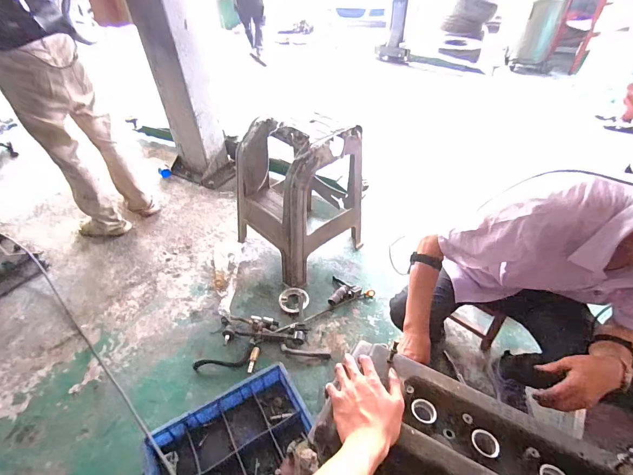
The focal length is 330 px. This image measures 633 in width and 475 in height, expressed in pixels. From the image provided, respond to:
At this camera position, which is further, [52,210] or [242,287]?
[52,210]

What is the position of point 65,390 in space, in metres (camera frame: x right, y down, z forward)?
(-0.804, 0.490, 1.047)

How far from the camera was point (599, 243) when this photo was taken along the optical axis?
2.040 feet

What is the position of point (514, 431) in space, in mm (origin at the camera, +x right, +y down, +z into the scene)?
(279, 274, 461)

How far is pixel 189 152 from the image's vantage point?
1.91 m

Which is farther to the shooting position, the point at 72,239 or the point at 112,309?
the point at 72,239

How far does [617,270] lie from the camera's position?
0.70m

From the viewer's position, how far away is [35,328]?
121.3 cm

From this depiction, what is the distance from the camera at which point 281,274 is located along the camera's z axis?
56.38 inches

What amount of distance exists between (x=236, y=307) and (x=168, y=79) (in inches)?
49.38

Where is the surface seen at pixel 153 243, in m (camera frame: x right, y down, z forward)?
(-0.779, 0.027, 1.563)

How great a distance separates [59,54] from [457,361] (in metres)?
1.85

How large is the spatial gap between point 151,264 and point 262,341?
0.64 metres

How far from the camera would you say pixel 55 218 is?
1.68m

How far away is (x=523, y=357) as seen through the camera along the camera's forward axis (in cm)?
100.6

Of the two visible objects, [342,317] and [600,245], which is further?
[342,317]

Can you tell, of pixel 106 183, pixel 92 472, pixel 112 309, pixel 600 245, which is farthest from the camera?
pixel 106 183

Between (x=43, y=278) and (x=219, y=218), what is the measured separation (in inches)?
30.33

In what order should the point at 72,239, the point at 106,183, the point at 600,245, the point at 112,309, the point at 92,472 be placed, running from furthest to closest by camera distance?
the point at 106,183, the point at 72,239, the point at 112,309, the point at 92,472, the point at 600,245

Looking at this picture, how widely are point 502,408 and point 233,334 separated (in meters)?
0.92

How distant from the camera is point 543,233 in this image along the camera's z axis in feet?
2.14

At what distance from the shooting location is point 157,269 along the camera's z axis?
4.677 feet

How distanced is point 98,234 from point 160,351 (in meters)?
0.74
